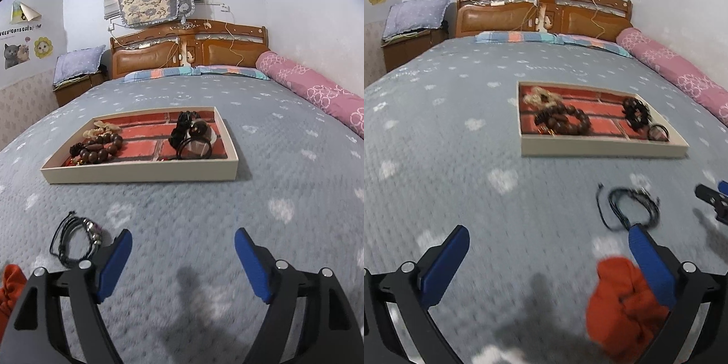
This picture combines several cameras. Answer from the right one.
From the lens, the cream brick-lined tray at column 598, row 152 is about 292 mm away.
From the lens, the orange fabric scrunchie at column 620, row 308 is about 129 mm away.
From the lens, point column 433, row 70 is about 580 mm away.
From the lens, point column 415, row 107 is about 357 mm away.
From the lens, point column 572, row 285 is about 164 mm away.
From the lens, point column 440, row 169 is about 244 mm away.
